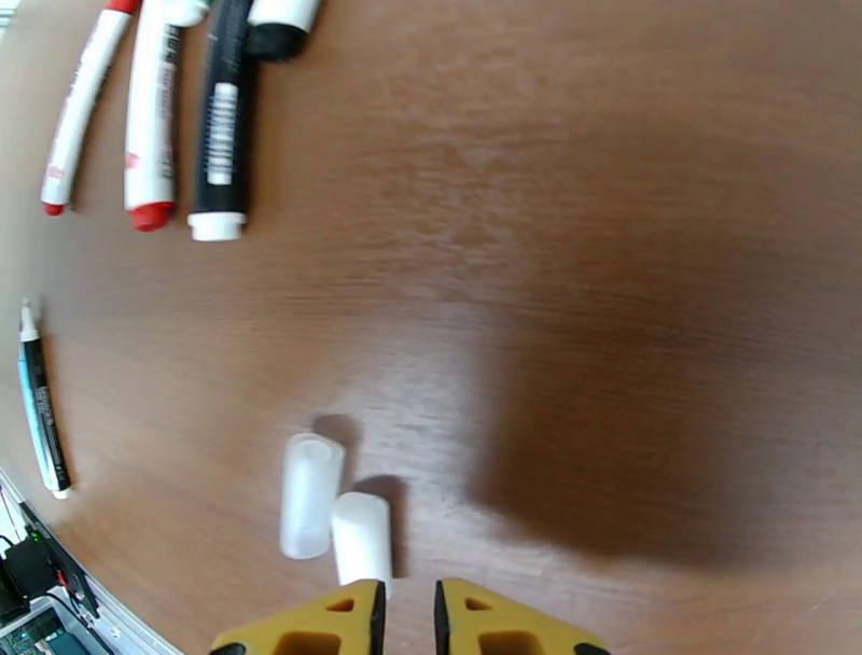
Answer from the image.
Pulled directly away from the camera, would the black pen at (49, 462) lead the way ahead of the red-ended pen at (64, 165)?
yes

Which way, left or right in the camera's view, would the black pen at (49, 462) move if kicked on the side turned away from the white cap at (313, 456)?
right

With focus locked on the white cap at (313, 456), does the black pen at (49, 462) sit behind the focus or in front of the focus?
behind the focus

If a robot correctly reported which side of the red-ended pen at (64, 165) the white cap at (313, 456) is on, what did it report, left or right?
right

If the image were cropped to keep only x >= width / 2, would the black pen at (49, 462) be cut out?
yes

